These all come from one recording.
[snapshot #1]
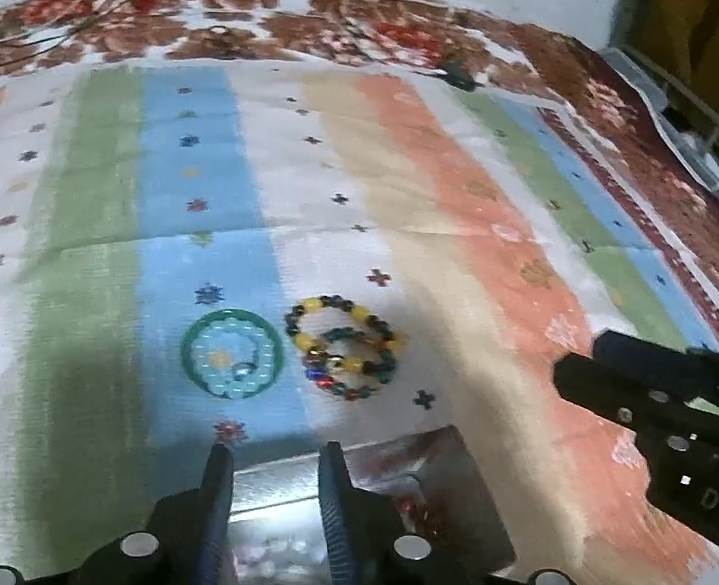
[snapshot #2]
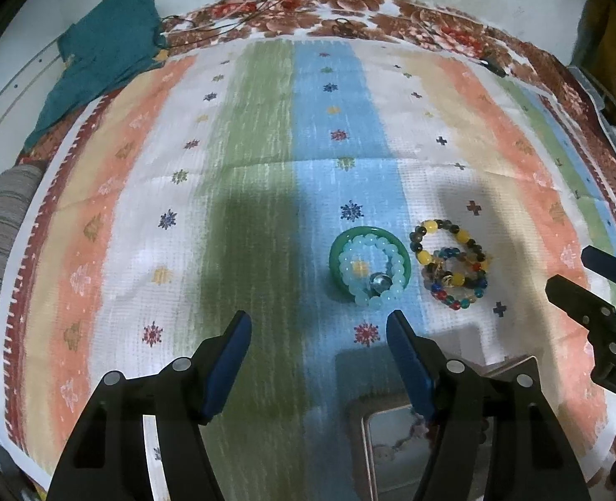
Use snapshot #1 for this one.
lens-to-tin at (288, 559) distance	23.2 centimeters
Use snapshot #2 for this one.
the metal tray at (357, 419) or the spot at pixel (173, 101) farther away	the spot at pixel (173, 101)
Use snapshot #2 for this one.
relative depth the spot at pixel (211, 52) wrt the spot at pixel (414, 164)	14.6 centimeters
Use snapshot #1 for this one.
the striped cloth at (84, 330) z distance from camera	29.4 centimeters
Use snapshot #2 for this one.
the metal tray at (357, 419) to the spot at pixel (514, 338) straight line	17.4 centimeters
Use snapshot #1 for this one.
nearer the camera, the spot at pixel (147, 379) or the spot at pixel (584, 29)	the spot at pixel (147, 379)
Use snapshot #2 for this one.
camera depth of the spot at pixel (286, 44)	40.7 centimeters
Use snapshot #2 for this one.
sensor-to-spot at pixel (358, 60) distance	38.0 centimeters
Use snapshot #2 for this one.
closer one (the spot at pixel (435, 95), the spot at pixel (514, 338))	the spot at pixel (514, 338)
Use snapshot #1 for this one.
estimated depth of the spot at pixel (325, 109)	59.6 centimeters
